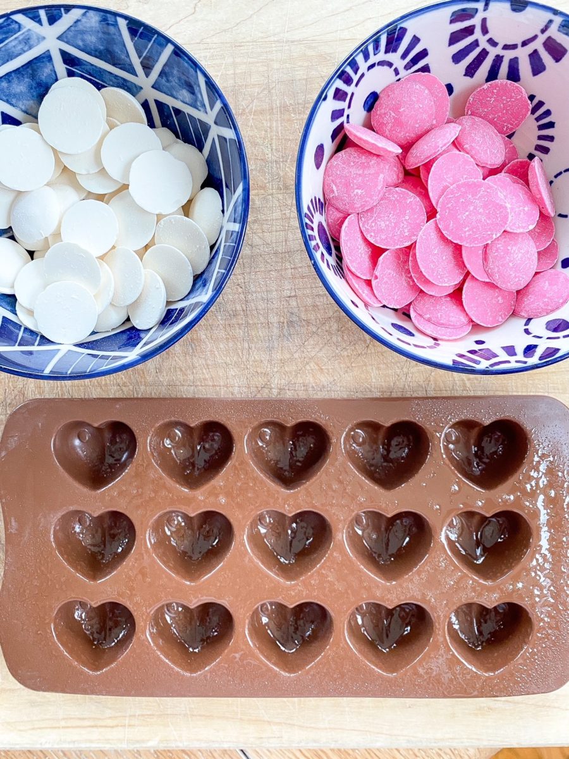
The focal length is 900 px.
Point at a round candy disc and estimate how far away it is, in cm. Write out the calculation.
Pixel: (471, 213)
Edges: (437, 215), (508, 212)
Size in pixels = sqrt((508 - 437)^2 + (215 - 212)^2) = 71 px
Actual size ≈ 2.5 cm
Distance = focal length * actual size / size in pixels = 900 * 2.5 / 71 = 31.7 cm
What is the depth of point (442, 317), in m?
0.321
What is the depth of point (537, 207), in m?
0.323
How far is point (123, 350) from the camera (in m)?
0.324
